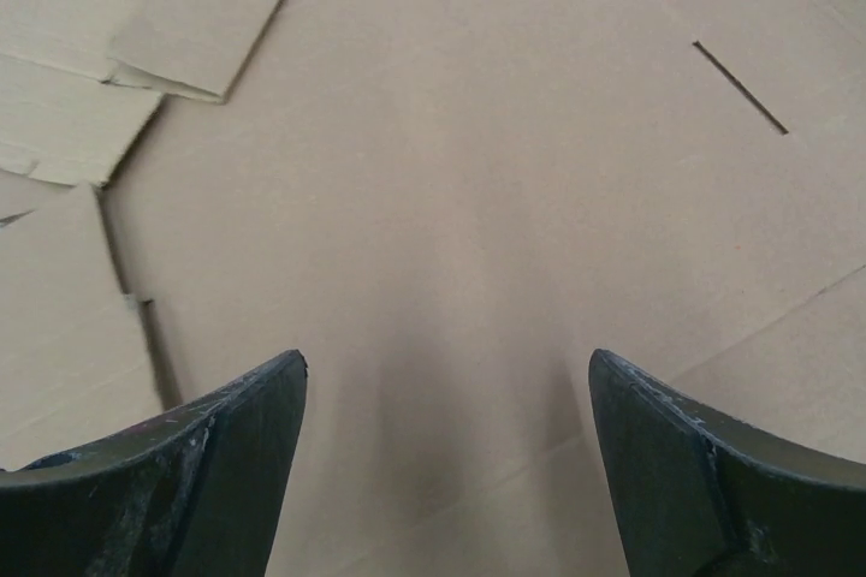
**Relative to the hand, does the cardboard located at (63, 360) fall on the left or right?
a. left b. right**
a

**For the thin dark slit located at (736, 83), what's the left/right correction for the gripper?
a. 12 cm to the right b. 12 cm to the left**
a

**For this frame, decide whether the end effector is aligned with the plain brown corrugated paper box located at (485, 191) to within 3.4 cm.
a. No b. Yes**
b

**How much more forward travel do the fingers need to be level with the thin dark slit located at (736, 83)?
a. 130 cm b. 29 cm c. 61 cm d. 13 cm**
d

**What's the forward offset of the cardboard located at (63, 360) from the fingertips along the tool axis?
a. 1 cm b. 4 cm c. 2 cm**
c

**How much approach distance remains between the fingertips and the plain brown corrugated paper box located at (485, 191)?
a. 8 cm b. 6 cm c. 12 cm**
a

